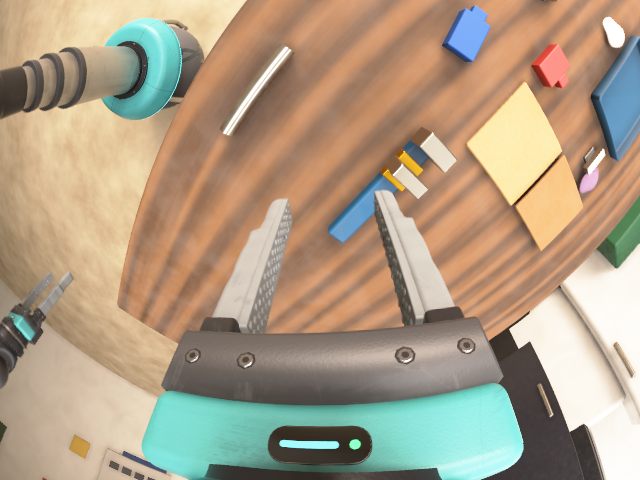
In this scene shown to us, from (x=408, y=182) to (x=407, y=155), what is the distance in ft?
0.118

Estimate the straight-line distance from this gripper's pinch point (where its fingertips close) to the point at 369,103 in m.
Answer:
0.155

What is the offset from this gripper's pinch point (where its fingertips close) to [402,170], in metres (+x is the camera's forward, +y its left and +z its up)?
(0.073, -0.070, 0.045)

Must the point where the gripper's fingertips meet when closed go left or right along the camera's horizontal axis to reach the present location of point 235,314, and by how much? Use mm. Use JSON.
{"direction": "left", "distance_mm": 36}

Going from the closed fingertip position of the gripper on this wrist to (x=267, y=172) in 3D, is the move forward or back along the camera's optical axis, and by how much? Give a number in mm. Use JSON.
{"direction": "forward", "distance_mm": 132}

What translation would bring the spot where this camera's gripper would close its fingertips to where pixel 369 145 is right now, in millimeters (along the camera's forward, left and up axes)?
(111, -46, 82)

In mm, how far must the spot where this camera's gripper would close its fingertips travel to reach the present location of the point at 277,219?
41

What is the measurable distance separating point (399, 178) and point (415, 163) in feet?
0.129

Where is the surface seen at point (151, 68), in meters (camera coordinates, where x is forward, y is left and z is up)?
(0.573, 0.502, 0.511)

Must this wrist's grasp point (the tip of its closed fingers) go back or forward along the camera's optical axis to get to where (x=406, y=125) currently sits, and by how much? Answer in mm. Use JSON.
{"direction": "forward", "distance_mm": 96}

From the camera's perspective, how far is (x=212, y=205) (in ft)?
1.062

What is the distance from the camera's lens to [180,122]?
0.264m

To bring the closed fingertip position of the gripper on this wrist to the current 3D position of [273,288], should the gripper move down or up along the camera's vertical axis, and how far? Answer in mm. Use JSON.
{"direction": "down", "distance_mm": 42}

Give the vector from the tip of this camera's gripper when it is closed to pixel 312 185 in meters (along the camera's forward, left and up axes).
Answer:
(0.140, 0.016, 0.042)

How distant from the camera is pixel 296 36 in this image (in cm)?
21.4

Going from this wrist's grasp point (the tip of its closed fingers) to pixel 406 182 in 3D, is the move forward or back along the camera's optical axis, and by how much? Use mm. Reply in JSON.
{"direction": "forward", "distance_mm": 79}

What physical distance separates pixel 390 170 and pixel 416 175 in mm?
33

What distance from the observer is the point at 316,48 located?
0.222m

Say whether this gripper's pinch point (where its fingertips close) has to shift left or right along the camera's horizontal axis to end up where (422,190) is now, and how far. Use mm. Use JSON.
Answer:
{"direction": "right", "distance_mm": 94}

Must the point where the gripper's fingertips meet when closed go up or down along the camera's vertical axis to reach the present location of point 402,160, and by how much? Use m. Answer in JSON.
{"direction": "up", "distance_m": 0.062}
